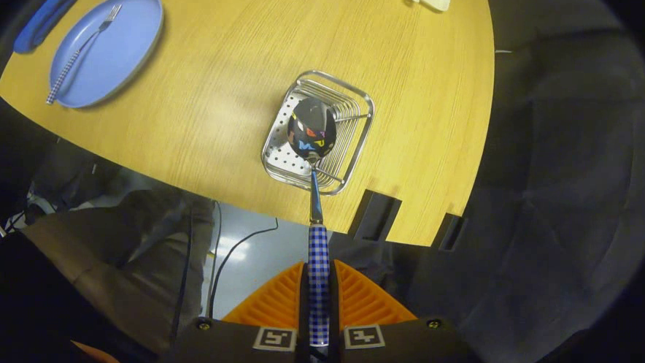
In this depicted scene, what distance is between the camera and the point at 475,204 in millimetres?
568

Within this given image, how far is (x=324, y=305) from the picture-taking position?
0.365 ft

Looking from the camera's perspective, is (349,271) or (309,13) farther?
(309,13)

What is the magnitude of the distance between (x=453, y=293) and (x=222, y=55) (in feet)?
2.69

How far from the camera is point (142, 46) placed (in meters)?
0.19

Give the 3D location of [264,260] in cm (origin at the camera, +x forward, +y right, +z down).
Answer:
(107.3, -27.7, 43.7)

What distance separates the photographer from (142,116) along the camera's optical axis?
23.0 centimetres

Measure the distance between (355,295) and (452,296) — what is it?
66.8 cm

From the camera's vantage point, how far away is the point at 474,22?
1.017 ft

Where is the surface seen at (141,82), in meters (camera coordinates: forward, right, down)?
(0.217, -0.236, -0.144)

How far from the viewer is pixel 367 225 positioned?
1.060 feet

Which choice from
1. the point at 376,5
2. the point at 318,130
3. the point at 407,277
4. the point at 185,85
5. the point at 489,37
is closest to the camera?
the point at 318,130

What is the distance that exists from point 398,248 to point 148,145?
78.8cm

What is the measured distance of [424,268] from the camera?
675 millimetres

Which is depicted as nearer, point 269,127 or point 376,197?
point 269,127

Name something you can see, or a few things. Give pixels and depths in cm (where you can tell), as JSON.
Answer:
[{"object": "spoon", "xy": [313, 139], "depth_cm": 19.0}, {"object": "fork", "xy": [63, 74]}, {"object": "blue plate", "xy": [130, 44]}, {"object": "wire cutlery holder", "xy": [286, 161]}, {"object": "blue cloth", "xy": [46, 17]}]

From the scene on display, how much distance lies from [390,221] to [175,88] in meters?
0.35

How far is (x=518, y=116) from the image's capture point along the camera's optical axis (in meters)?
0.46
